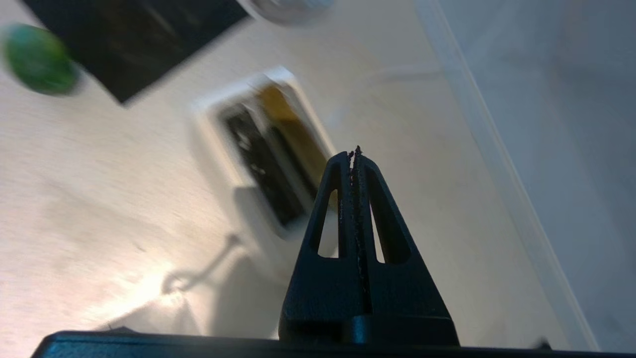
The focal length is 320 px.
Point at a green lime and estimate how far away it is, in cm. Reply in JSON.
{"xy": [38, 60], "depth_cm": 36.1}
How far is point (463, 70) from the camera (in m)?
0.63
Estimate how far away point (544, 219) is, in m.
0.62
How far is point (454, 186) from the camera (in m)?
0.59
